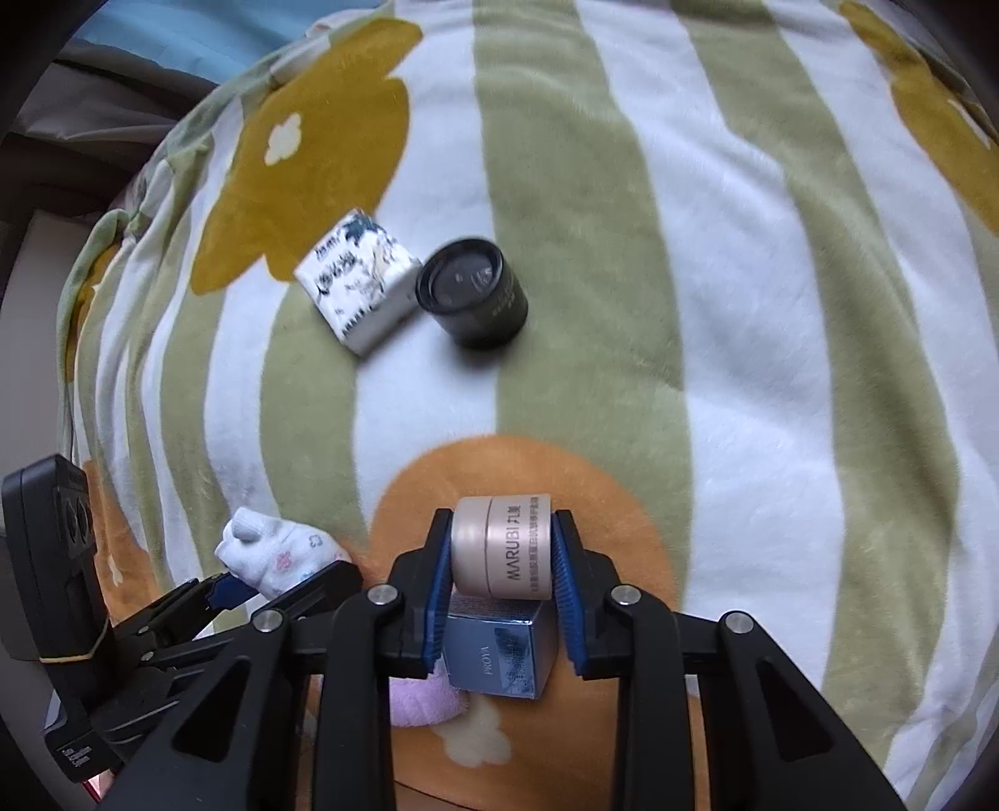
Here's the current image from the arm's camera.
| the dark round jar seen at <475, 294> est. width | 0.040 m |
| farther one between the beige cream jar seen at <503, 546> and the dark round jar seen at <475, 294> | The dark round jar |
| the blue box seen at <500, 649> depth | 0.112 m |
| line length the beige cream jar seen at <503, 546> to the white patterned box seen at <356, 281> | 0.162 m |
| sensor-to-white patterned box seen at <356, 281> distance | 0.189 m |
